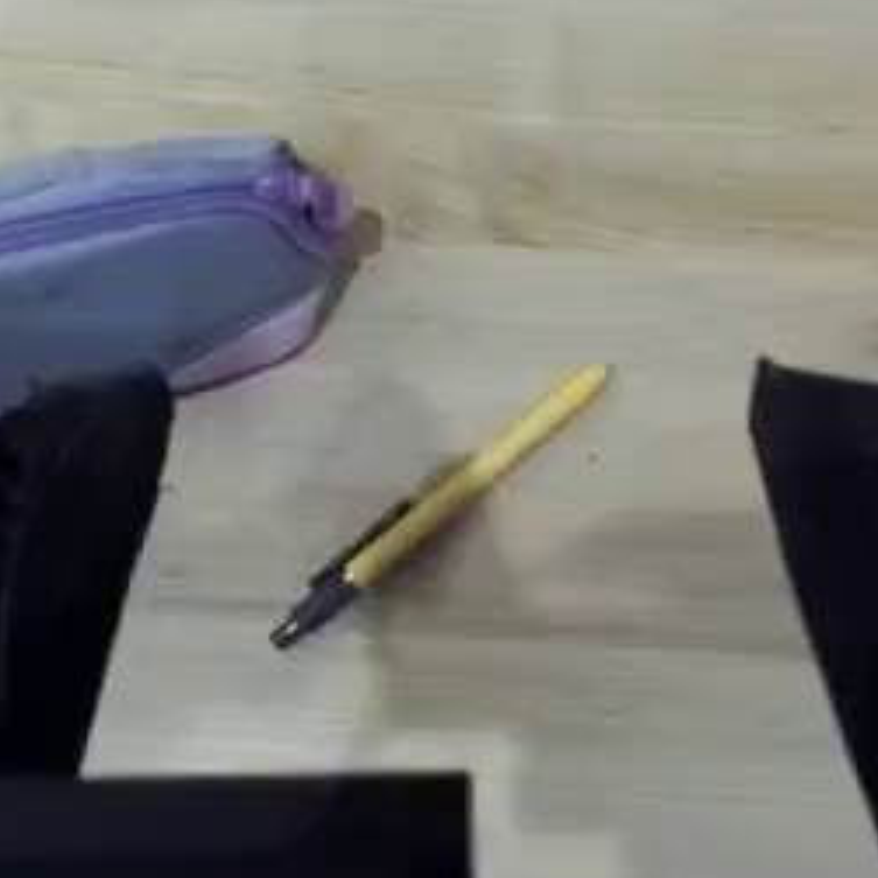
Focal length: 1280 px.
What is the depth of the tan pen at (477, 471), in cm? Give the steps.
Actual span ≈ 14.6 cm
Edge pixels: (274, 639), (606, 366)
Span in pixels = √((606 - 274)² + (639 - 366)²) = 430 px
Distance from the camera = focal length × actual span / span in pixels = 1280 × 14.6 / 430 = 43.5 cm
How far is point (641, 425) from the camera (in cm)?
44.6
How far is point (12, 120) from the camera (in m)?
0.481
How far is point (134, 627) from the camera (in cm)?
43.7
